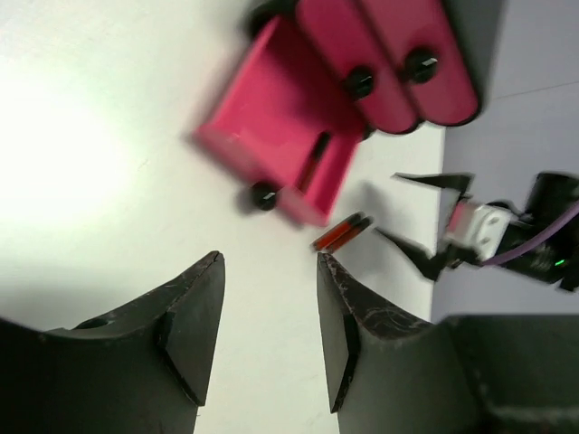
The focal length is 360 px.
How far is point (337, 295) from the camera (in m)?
0.096
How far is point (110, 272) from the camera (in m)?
0.265
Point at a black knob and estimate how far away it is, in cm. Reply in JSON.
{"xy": [421, 63], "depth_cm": 28.8}
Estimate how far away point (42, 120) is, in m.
0.233
